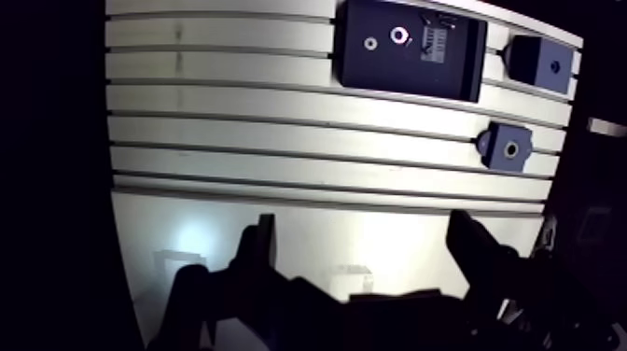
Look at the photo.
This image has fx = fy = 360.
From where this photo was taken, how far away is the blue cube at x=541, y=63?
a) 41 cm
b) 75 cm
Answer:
a
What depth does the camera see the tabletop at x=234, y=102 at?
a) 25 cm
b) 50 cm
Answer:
b
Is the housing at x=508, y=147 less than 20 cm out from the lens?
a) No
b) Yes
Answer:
a
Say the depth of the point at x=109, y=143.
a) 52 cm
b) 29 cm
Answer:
a
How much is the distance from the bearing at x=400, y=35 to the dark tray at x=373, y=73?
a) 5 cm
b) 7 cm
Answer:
b
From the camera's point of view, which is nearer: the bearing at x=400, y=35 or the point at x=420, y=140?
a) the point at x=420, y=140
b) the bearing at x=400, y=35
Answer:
b
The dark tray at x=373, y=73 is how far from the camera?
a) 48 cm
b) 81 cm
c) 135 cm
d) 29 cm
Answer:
a
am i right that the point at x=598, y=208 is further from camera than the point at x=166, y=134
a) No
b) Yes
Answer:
b
